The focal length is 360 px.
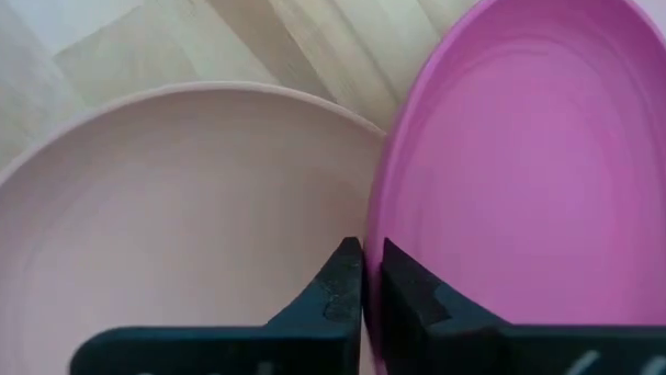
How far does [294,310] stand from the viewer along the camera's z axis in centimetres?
6.2

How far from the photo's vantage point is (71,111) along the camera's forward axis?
0.490ft

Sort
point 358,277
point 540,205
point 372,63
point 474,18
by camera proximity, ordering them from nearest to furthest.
point 358,277 < point 474,18 < point 540,205 < point 372,63

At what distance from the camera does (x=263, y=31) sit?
0.16 meters

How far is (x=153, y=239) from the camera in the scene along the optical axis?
0.15 metres

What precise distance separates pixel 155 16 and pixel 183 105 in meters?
0.06

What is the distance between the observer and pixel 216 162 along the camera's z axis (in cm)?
15.1

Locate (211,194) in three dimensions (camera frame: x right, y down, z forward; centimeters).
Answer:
(-5.3, 0.3, 15.6)

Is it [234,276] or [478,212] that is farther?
[234,276]

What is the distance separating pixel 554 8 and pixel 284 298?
162mm

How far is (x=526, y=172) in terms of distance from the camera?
142 millimetres

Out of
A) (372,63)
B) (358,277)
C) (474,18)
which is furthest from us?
(372,63)

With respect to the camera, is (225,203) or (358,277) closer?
(358,277)

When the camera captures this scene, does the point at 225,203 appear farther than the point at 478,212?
Yes

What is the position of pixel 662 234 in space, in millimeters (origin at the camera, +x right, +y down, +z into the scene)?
(158, 22, 167)

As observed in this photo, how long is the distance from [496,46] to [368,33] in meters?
0.06

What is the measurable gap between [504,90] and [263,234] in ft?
0.38

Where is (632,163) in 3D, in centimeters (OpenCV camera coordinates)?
(14.2, -1.1, 16.5)

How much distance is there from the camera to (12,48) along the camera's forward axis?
0.15 metres

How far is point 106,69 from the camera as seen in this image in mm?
152

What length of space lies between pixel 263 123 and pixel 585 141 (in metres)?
0.14

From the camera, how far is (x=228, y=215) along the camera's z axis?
158 millimetres

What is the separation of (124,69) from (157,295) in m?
0.10
